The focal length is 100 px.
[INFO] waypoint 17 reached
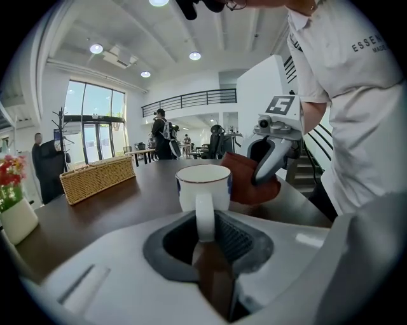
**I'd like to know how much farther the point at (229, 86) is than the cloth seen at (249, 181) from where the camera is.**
approximately 3.666 meters

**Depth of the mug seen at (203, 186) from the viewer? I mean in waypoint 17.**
approximately 0.108 meters

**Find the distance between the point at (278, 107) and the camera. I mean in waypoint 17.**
approximately 0.143 meters

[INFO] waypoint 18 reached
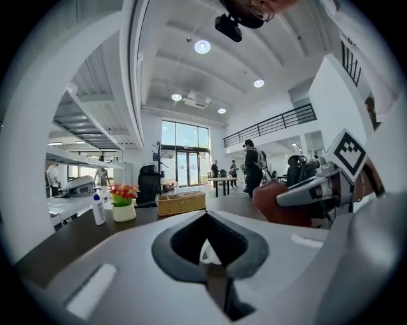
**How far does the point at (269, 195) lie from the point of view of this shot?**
approximately 0.174 meters

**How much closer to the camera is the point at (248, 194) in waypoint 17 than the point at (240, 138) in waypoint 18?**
5.566 meters

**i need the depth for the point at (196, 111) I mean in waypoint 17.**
approximately 4.535 meters

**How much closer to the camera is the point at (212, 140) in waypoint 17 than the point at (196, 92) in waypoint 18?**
2.883 meters

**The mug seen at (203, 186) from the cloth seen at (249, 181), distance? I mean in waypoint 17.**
approximately 0.077 meters

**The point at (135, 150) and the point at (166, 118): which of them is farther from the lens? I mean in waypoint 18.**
the point at (166, 118)

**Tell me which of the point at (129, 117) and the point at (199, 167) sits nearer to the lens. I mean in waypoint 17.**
the point at (199, 167)

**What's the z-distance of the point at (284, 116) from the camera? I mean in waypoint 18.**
approximately 3.350 meters

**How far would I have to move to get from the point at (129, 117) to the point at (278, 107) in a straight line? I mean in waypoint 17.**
approximately 6.468 meters

